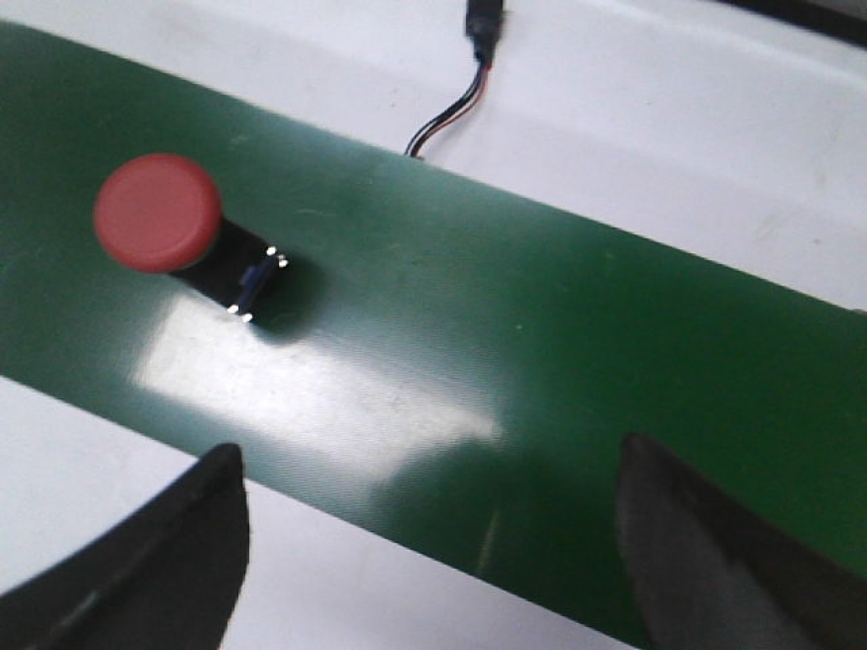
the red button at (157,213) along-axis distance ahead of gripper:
8 centimeters
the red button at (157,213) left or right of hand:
left
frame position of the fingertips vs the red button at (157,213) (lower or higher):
lower
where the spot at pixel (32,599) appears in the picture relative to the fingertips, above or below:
below
